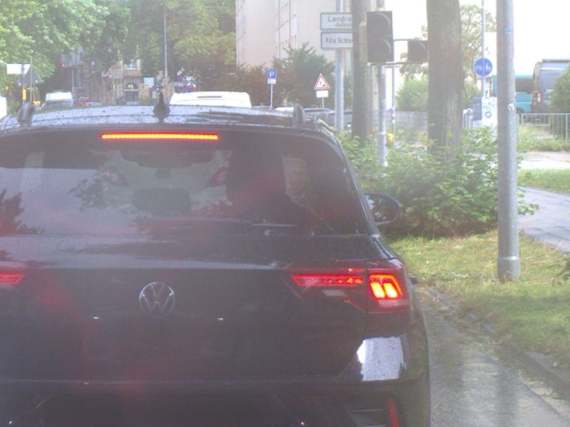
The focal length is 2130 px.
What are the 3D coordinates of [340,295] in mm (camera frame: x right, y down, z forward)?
(166, 246, 6419)

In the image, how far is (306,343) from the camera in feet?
21.2

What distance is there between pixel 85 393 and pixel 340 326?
789 mm

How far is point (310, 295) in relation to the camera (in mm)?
6490

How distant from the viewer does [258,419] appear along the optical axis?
6.34m

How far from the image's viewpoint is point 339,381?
6.45m

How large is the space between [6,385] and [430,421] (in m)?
1.28

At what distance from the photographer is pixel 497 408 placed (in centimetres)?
645

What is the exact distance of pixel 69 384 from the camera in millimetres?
6386

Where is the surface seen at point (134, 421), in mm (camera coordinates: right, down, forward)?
(-442, 611, 6279)

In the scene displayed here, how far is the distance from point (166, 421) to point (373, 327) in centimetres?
71

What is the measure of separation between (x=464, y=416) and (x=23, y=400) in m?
1.32

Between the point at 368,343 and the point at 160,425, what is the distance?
26.7 inches

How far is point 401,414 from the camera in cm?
642

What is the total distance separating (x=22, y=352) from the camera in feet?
21.0

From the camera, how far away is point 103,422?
626cm

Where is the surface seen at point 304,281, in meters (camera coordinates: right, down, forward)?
(0.06, 0.20, 6.46)

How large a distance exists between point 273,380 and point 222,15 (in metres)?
35.1
